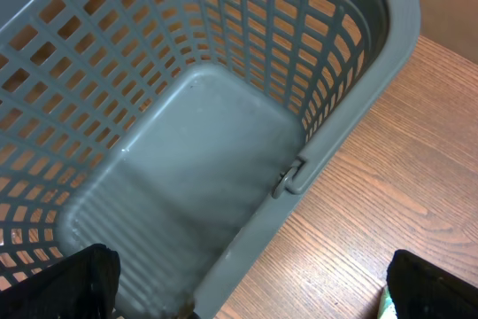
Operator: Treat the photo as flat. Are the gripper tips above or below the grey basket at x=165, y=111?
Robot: Below.
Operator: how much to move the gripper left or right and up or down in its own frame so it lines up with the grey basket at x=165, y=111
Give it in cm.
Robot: Left 13 cm, down 6 cm.
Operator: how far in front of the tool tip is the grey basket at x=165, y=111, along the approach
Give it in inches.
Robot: 14 in.
